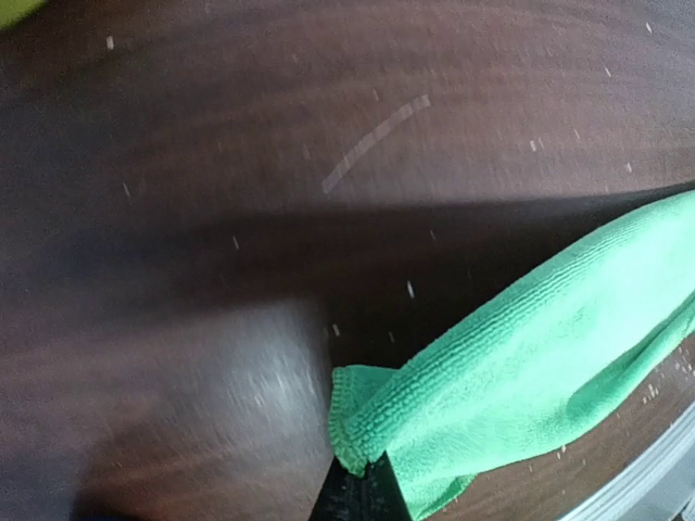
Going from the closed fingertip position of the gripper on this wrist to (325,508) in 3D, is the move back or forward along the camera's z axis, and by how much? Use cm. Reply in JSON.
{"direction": "back", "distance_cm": 3.1}

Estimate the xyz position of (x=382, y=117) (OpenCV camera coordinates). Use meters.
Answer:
(0.010, -0.058, 0.128)

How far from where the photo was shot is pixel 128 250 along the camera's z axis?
4.49 inches

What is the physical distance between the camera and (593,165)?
0.16 m

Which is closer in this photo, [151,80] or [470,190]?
[151,80]

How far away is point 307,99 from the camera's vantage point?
0.392ft

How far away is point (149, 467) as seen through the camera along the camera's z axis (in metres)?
0.14

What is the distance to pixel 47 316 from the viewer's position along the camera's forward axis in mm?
108

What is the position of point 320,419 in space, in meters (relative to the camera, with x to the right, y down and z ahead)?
(-0.016, 0.065, 0.152)

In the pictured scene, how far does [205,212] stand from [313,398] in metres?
0.09

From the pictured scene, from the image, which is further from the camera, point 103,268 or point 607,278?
point 607,278

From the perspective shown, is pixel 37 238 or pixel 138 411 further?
pixel 138 411

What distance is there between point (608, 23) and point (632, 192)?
0.11 m

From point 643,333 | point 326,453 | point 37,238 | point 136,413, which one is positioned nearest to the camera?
point 37,238

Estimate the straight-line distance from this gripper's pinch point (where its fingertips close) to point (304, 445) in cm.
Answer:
7.1

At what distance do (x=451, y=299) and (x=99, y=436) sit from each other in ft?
0.56

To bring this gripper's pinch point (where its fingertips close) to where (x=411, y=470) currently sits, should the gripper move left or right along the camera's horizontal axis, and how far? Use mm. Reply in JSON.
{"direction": "right", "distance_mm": 23}

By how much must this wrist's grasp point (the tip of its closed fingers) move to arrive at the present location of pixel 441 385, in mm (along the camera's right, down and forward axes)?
(24, -20, 8)

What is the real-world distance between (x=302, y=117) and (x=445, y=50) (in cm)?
6.7

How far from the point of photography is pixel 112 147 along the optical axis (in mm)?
104

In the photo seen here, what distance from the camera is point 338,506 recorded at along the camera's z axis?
63mm

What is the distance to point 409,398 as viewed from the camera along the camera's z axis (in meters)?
0.10

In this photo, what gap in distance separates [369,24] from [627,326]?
0.22m

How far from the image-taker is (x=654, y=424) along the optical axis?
0.906 feet

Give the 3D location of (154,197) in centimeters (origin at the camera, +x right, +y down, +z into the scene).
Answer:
(-7.0, -2.6, 11.3)

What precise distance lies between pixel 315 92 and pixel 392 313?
0.09 metres

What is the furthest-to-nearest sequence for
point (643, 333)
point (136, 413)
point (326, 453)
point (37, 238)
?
1. point (643, 333)
2. point (326, 453)
3. point (136, 413)
4. point (37, 238)
